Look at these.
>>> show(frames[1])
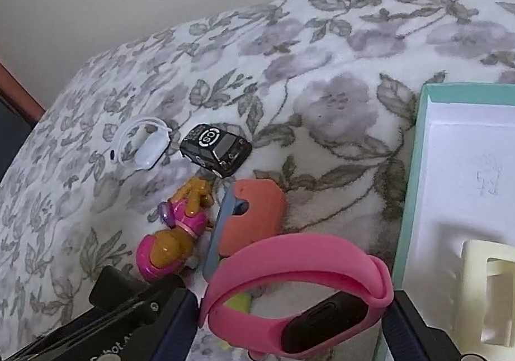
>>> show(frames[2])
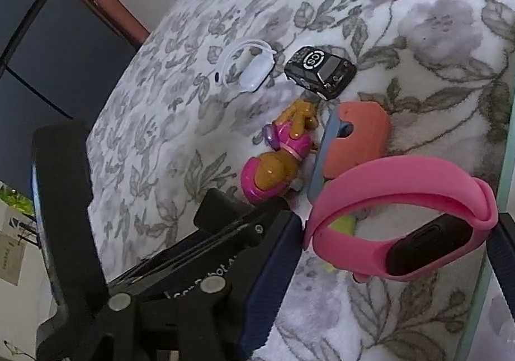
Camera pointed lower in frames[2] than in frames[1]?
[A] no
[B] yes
[B] yes
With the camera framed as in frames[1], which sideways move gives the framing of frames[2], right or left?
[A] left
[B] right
[A] left
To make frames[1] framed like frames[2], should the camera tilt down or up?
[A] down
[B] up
[A] down
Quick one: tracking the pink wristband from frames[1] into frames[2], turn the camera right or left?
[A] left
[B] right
[B] right
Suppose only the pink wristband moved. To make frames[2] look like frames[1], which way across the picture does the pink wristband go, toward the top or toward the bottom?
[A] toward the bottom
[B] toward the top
[A] toward the bottom
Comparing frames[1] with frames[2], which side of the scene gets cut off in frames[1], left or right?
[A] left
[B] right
[A] left
